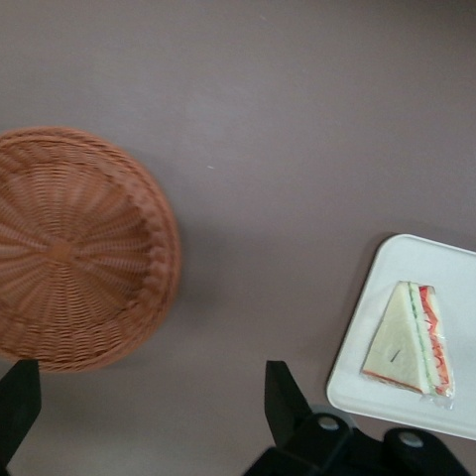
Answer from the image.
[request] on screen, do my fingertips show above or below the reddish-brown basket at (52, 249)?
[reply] below
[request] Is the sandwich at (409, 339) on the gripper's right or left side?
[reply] right
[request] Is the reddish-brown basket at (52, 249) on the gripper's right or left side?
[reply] left
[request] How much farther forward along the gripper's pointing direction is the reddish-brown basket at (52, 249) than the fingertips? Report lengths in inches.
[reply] approximately 12.7 inches
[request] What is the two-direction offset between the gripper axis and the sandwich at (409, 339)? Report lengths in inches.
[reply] right by 11.5 inches, down by 4.6 inches
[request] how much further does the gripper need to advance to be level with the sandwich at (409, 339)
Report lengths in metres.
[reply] approximately 0.293 metres
